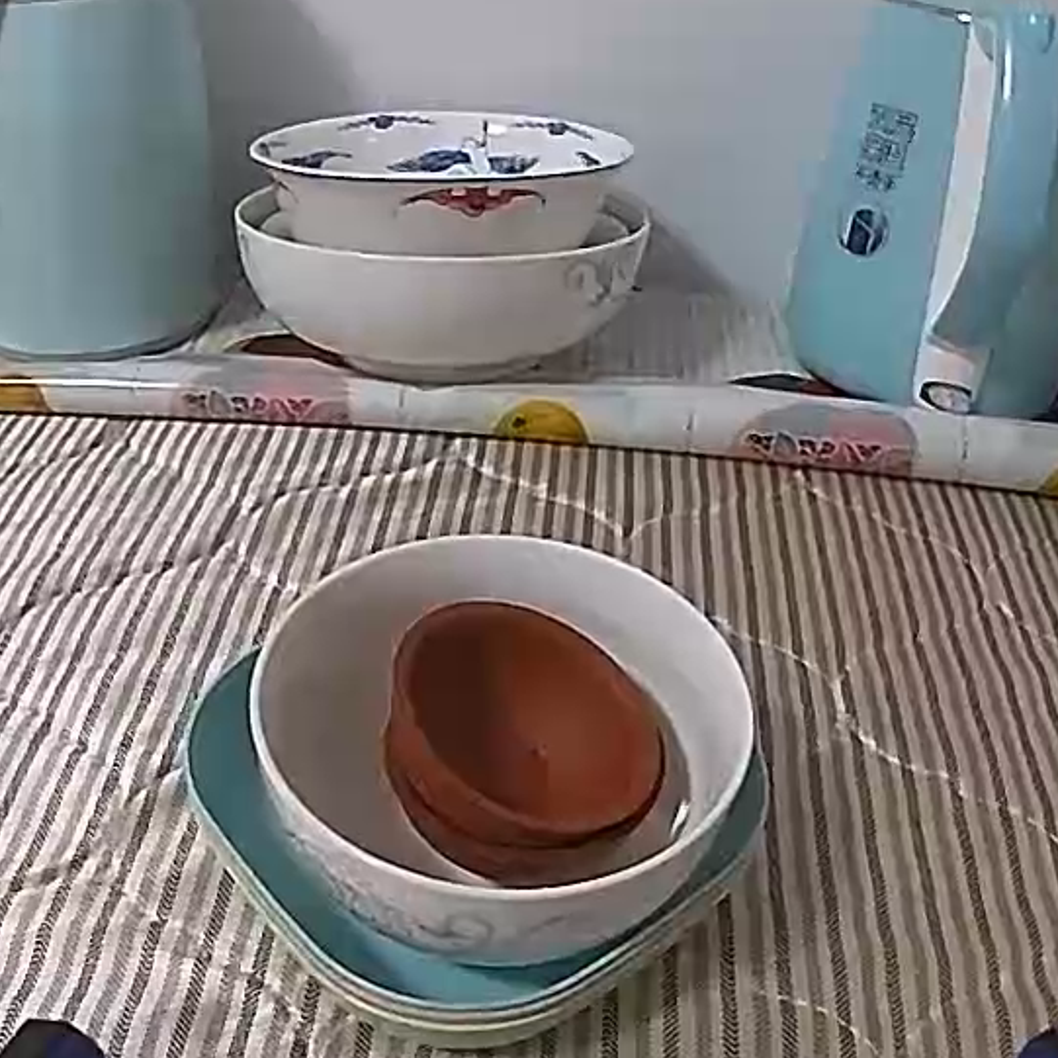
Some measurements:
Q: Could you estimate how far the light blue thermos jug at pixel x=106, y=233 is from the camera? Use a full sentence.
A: Along the camera's viewing axis, the light blue thermos jug at pixel x=106, y=233 is 51.4 cm out.
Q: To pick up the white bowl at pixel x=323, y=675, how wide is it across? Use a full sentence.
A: In reality, the white bowl at pixel x=323, y=675 is 12.1 cm wide.
